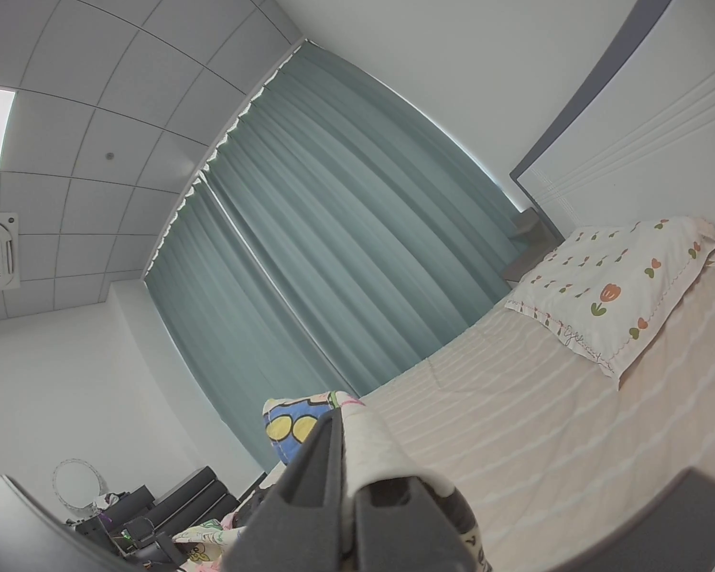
Input: Give me the range from the camera to pixel 177,387. Round it.
Output: 2.2 meters, roughly.
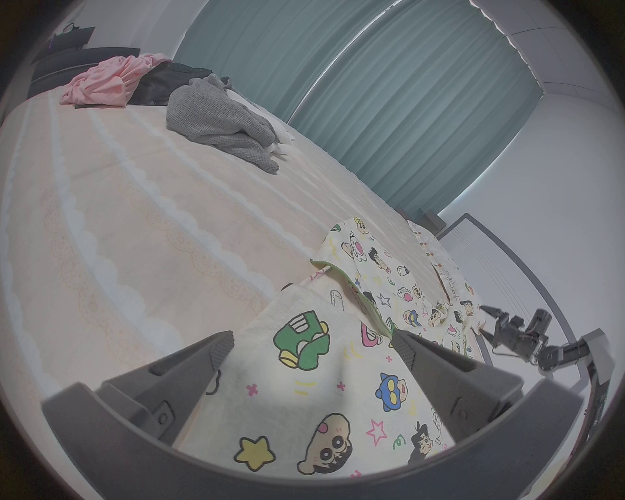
Input: Give me the range from the camera to pixel 456,243. Round it.
Output: 1.0 meters, roughly.
